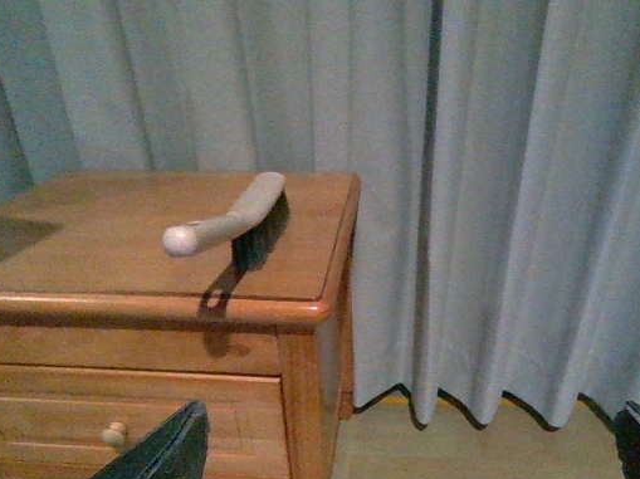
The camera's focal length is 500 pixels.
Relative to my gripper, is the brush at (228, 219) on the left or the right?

Left

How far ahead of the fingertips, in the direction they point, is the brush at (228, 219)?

Approximately 333 millimetres

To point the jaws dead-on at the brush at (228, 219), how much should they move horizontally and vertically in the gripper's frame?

128 millimetres left / 80 millimetres down

